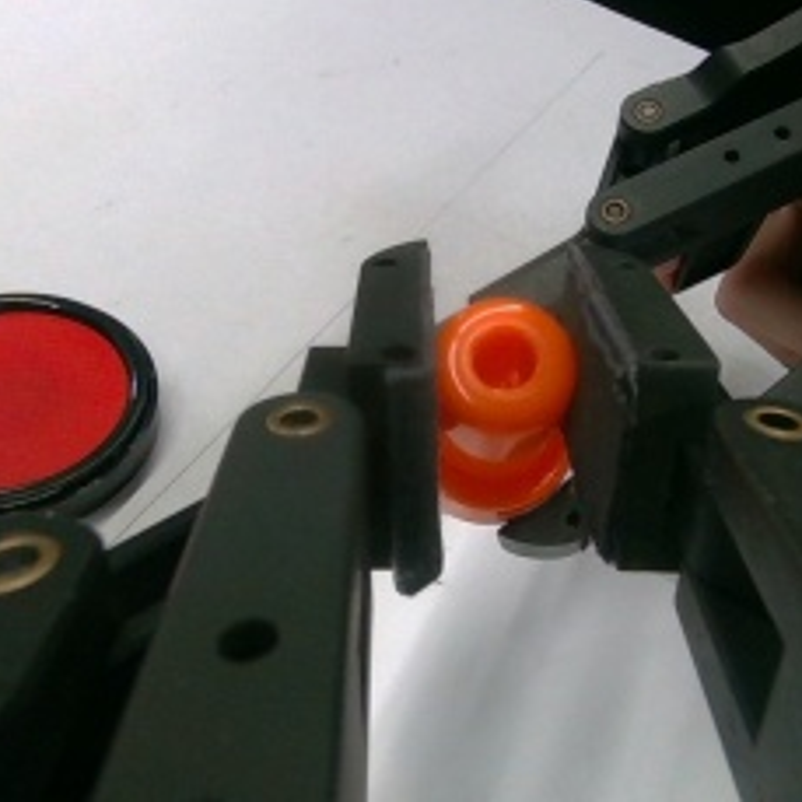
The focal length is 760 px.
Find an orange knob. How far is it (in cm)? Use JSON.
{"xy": [509, 369], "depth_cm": 10.1}
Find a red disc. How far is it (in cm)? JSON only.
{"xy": [5, 393], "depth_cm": 18.5}
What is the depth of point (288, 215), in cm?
26.8
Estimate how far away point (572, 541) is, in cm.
12.3
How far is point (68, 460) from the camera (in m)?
0.177
